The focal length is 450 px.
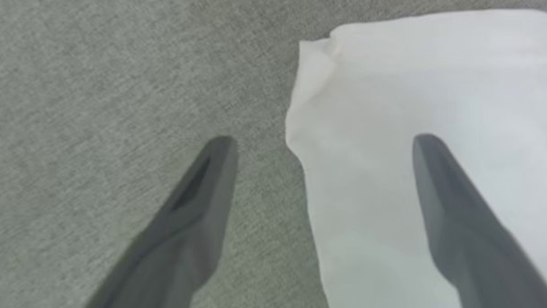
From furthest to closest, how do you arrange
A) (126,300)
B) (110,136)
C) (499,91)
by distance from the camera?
(110,136)
(499,91)
(126,300)

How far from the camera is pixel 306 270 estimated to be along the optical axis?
14.5 cm

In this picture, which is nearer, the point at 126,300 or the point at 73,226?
the point at 126,300

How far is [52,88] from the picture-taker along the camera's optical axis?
0.504 ft

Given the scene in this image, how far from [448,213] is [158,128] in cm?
10.0

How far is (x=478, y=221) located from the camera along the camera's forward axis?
73 mm

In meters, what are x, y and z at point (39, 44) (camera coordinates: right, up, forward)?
(-0.076, 0.036, 0.154)

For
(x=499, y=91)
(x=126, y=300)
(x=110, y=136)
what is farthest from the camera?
(x=110, y=136)

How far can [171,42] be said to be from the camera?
0.480 ft

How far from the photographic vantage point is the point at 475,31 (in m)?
0.131

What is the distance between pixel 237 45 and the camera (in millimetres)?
143

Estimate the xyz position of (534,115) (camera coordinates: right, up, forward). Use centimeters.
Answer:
(8.3, 1.2, 12.9)

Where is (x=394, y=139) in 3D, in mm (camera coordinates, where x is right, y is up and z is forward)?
(39, 5, 137)

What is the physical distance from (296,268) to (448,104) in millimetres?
72

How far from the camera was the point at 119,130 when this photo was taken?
0.151 meters

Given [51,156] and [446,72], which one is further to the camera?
[51,156]

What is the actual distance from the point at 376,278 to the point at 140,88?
0.097m

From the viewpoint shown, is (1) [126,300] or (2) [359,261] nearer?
(1) [126,300]

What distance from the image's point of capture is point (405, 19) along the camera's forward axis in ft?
0.441

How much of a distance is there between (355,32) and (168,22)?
0.060 m

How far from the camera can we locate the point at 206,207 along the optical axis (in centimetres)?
8.9

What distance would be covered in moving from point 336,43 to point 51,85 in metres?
0.094

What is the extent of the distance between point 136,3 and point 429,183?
0.112 m
